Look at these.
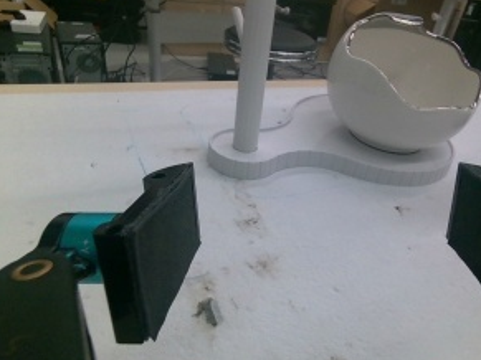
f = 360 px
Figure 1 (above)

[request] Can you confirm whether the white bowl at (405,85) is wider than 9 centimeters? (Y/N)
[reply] Y
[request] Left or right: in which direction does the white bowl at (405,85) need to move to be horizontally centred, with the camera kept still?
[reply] Left
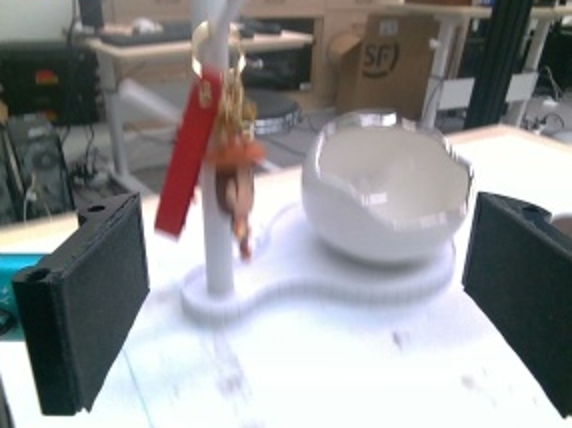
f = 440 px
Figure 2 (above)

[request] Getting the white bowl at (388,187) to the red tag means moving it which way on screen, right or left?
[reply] Left
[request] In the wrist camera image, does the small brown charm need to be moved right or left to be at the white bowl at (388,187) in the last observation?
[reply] Right
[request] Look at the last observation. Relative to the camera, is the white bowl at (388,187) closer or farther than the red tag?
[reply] Farther
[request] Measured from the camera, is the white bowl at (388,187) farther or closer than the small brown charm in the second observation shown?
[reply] Farther
